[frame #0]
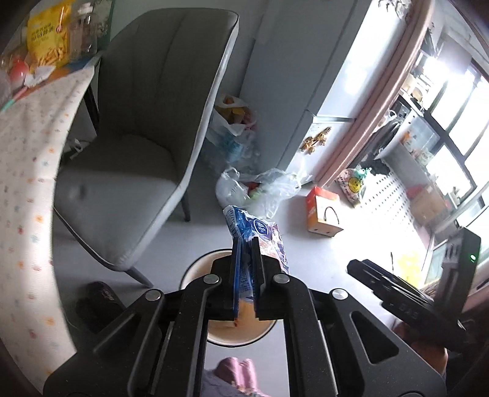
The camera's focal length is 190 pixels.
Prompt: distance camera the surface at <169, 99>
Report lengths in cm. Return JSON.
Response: {"estimate_cm": 45.8}

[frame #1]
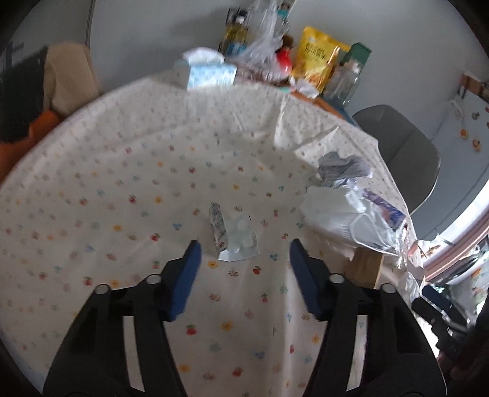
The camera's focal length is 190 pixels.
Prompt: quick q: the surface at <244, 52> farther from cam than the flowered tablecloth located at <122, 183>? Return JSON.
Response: {"estimate": true}

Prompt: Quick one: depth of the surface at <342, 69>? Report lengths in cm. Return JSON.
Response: {"estimate_cm": 58.3}

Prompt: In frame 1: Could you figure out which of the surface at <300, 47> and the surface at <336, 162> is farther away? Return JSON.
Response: {"estimate": "surface at <300, 47>"}

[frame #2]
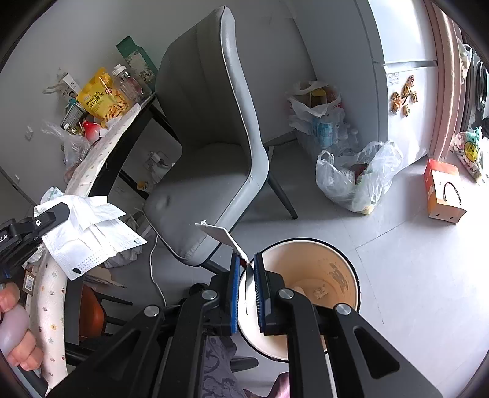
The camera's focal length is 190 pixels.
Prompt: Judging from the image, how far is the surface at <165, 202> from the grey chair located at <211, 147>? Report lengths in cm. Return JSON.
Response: {"estimate_cm": 26.6}

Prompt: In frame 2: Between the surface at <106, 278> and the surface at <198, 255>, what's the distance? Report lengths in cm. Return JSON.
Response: {"estimate_cm": 111.9}

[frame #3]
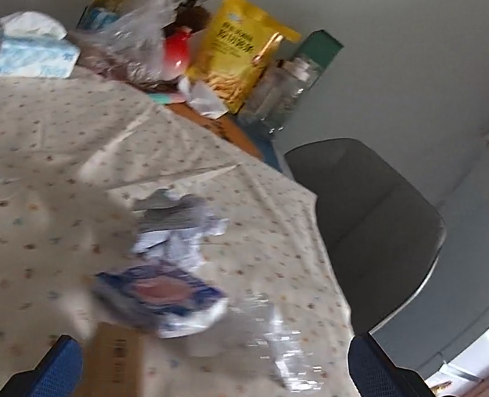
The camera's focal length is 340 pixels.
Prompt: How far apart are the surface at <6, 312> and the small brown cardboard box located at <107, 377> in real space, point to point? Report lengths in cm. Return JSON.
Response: {"estimate_cm": 7.6}

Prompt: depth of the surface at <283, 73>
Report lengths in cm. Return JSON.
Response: {"estimate_cm": 81.1}

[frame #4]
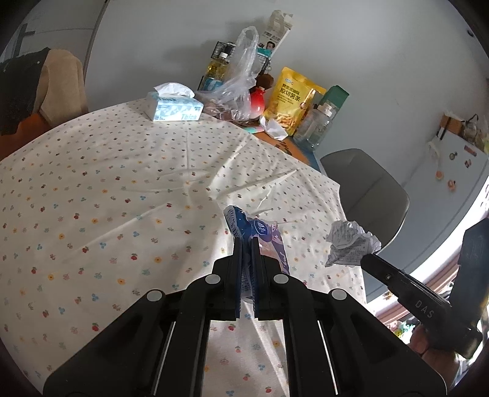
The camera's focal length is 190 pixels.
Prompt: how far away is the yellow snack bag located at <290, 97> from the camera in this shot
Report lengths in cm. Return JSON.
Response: {"estimate_cm": 69.5}

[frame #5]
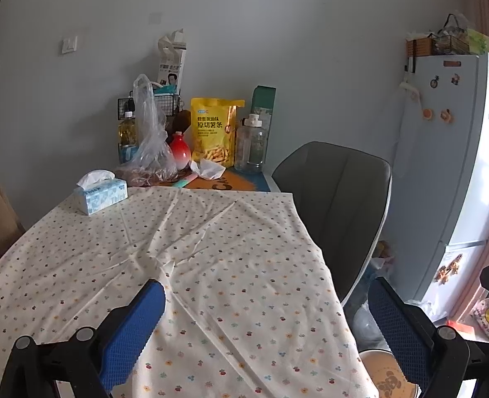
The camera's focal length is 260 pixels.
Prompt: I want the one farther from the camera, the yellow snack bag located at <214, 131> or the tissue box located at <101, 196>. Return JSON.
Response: {"estimate": "yellow snack bag"}

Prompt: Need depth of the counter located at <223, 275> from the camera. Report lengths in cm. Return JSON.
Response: {"estimate_cm": 42.4}

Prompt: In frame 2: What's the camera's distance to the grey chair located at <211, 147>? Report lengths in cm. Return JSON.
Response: {"estimate_cm": 67.6}

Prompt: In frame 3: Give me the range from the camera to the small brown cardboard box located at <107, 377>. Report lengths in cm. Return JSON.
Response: {"estimate_cm": 12.7}

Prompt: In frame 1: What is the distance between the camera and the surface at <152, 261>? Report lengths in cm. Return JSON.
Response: {"estimate_cm": 12.7}

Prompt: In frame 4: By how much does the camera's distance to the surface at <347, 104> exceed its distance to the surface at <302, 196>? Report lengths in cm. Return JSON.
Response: {"estimate_cm": 41.1}

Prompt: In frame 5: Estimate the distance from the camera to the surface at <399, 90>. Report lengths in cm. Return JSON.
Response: {"estimate_cm": 109.7}

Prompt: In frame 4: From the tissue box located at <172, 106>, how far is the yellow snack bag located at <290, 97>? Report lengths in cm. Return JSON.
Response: {"estimate_cm": 51.1}

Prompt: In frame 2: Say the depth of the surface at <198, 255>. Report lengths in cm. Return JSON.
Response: {"estimate_cm": 44.7}

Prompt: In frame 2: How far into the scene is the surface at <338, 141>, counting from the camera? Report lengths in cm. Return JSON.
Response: {"estimate_cm": 70.7}

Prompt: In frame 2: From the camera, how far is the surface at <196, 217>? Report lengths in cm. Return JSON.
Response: {"estimate_cm": 49.2}

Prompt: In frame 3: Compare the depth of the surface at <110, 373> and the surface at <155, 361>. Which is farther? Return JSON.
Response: {"estimate": "surface at <155, 361>"}

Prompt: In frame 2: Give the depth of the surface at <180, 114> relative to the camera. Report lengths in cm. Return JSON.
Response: {"estimate_cm": 62.9}

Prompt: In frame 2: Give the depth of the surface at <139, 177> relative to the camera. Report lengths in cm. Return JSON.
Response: {"estimate_cm": 117.6}

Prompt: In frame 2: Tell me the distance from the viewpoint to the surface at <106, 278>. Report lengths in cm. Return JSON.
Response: {"estimate_cm": 102.1}

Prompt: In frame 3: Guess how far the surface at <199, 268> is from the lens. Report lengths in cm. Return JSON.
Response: {"estimate_cm": 28.4}

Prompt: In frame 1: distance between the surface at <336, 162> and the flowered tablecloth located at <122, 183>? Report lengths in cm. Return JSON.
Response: {"estimate_cm": 24.7}

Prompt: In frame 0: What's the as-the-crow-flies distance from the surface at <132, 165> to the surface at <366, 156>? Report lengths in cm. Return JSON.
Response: {"estimate_cm": 171.9}

